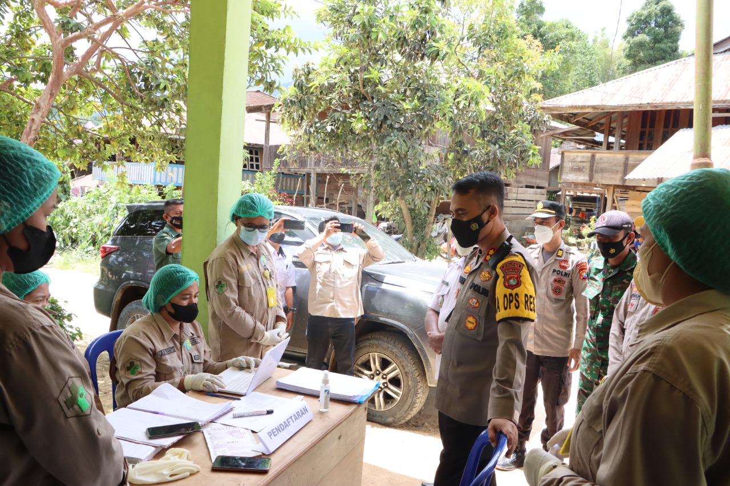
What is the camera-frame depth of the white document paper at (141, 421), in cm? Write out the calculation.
Edges: (108, 420), (181, 435)
Real size across the line of sight ≈ 31.6 cm
Apparent size = √((181 − 108)² + (435 − 420)²) = 75 px
Focal length ≈ 510 px
Distance = focal length × real size / apparent size = 510 × 31.6 / 75 = 214.9 cm
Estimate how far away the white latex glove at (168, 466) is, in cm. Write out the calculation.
Edges: (128, 482), (191, 455)
Real size across the line of sight ≈ 24.4 cm
Apparent size = √((191 − 128)² + (482 − 455)²) = 69 px
Distance = focal length × real size / apparent size = 510 × 24.4 / 69 = 180.3 cm
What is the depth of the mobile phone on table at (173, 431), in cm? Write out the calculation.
Edges: (146, 434), (201, 426)
Real size across the line of sight ≈ 23.0 cm
Apparent size = √((201 − 146)² + (434 − 426)²) = 56 px
Distance = focal length × real size / apparent size = 510 × 23.0 / 56 = 209.5 cm
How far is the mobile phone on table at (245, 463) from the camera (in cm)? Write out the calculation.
Edges: (212, 462), (270, 465)
Real size across the line of sight ≈ 21.8 cm
Apparent size = √((270 − 212)² + (465 − 462)²) = 58 px
Distance = focal length × real size / apparent size = 510 × 21.8 / 58 = 191.7 cm
